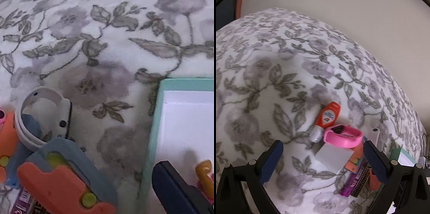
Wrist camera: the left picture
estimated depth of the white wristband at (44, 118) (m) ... 0.21
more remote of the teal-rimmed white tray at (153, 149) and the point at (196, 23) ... point at (196, 23)
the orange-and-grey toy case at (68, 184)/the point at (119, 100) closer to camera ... orange-and-grey toy case at (68, 184)
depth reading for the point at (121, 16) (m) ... 0.26
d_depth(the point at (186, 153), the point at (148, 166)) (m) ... 0.02
